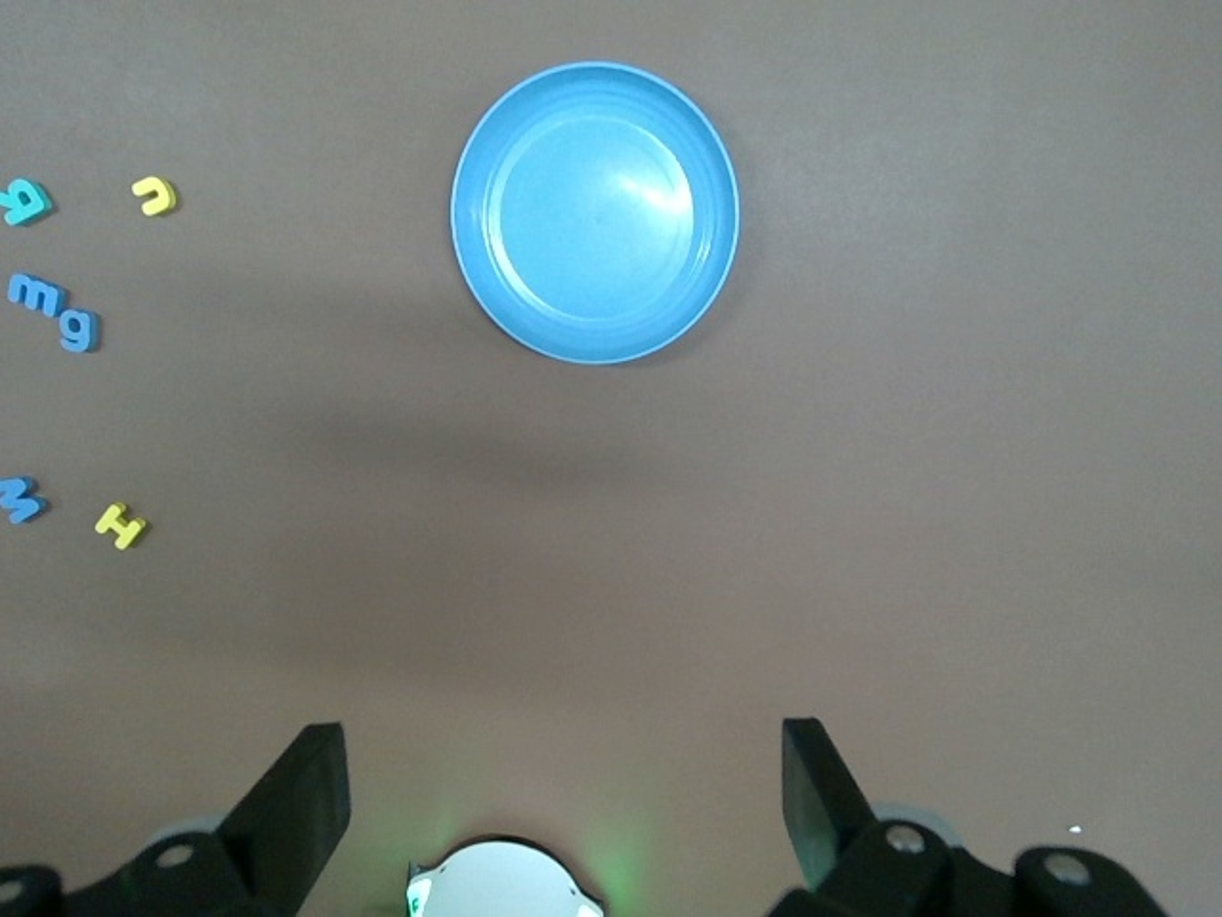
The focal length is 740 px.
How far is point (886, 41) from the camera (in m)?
0.481
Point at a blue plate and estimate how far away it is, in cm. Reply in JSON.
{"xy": [596, 191], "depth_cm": 51.4}
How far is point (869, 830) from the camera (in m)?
0.110
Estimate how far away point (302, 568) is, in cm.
61.8
